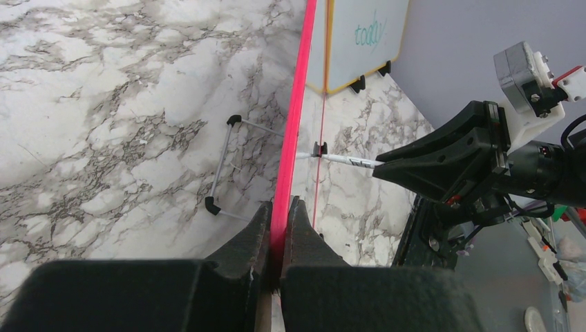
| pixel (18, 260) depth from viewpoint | 25 centimeters |
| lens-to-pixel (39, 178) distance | 28 centimeters |
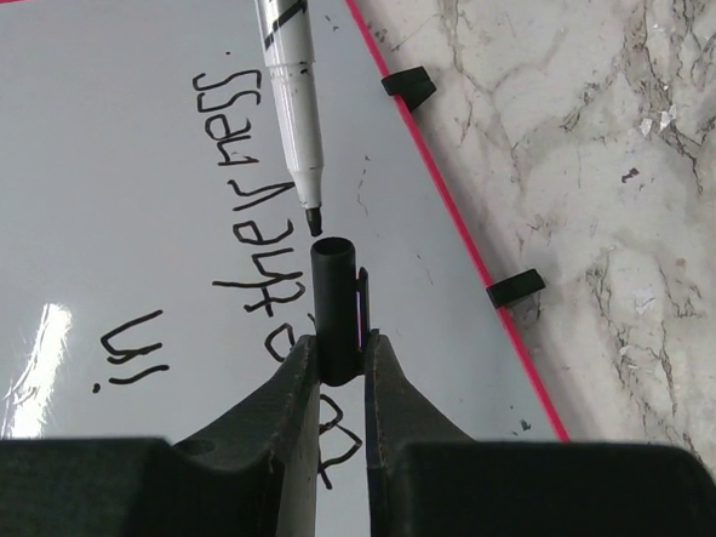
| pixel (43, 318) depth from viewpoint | 27 centimeters |
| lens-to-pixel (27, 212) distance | 29 centimeters |
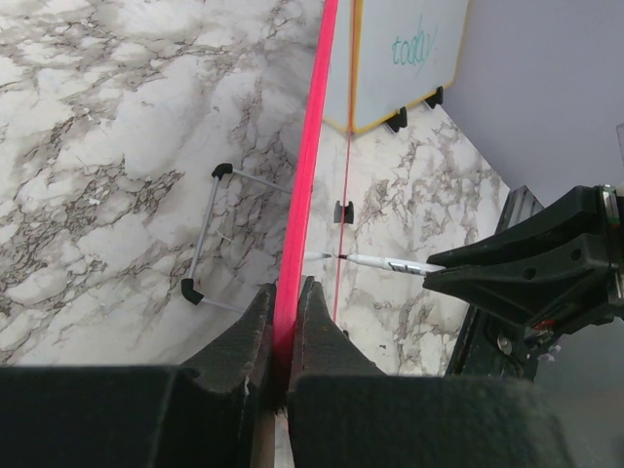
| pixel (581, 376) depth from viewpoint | 68 centimeters |
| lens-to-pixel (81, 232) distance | 34 centimeters |
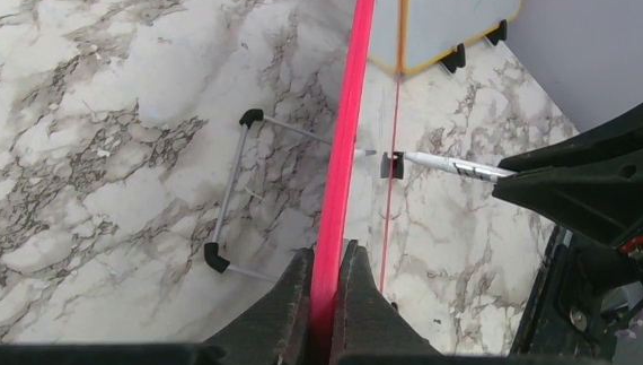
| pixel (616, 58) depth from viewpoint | 75 centimeters |
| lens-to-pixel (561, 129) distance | 78 centimeters |
